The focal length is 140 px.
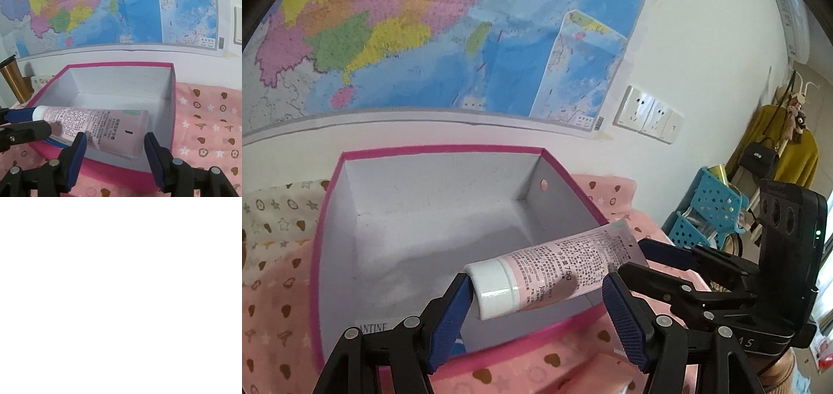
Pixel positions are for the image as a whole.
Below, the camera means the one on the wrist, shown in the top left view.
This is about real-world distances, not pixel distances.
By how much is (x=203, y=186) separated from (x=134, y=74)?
0.29 metres

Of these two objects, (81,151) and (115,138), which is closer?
(81,151)

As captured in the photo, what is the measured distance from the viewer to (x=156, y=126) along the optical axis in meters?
0.29

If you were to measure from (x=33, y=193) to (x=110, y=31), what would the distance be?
0.41 m

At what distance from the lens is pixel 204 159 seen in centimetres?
20.9

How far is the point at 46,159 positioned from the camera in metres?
0.26

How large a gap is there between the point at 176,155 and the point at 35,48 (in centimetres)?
58.2

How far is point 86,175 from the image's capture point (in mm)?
216

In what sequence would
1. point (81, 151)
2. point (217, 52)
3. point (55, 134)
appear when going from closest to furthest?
1. point (81, 151)
2. point (55, 134)
3. point (217, 52)

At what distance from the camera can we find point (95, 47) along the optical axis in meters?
0.36

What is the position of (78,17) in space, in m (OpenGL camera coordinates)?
(-0.113, 0.222, -0.316)

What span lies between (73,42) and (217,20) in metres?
0.39

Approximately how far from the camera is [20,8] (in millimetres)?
344

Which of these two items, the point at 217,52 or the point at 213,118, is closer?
the point at 217,52

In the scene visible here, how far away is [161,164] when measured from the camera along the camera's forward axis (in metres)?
0.07

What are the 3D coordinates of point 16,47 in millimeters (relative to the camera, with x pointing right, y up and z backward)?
(-496, 249, -485)

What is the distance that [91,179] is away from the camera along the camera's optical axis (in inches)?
8.64

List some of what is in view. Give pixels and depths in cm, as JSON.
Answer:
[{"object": "pink cloth", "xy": [221, 139], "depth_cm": 23.2}]
